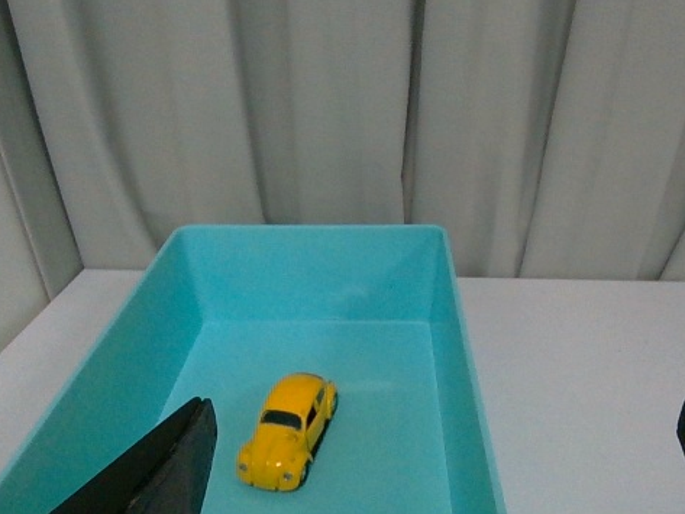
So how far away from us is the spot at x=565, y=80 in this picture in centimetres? 48.4
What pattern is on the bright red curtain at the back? The curtain is plain grey, not red.
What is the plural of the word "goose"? Geese
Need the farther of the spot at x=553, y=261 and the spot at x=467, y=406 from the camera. spot at x=553, y=261
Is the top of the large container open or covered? Open
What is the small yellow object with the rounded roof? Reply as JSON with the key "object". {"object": "toy car"}
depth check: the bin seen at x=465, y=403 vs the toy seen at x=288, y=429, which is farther toy
